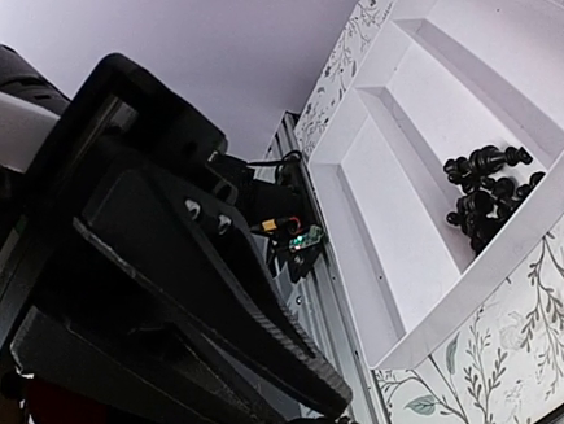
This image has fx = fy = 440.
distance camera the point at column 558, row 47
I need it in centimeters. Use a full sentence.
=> From where the picture was taken, the point at column 558, row 47 is about 23.4 centimeters away.
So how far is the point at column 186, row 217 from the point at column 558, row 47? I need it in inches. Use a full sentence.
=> As the crow flies, the point at column 186, row 217 to the point at column 558, row 47 is 10.4 inches.
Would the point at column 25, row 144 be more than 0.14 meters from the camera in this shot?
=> no
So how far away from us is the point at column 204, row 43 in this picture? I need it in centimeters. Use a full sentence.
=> The point at column 204, row 43 is at a depth of 63.6 centimeters.
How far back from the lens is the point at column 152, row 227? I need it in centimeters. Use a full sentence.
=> The point at column 152, row 227 has a depth from the camera of 9.7 centimeters.
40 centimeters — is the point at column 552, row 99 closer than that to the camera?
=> yes
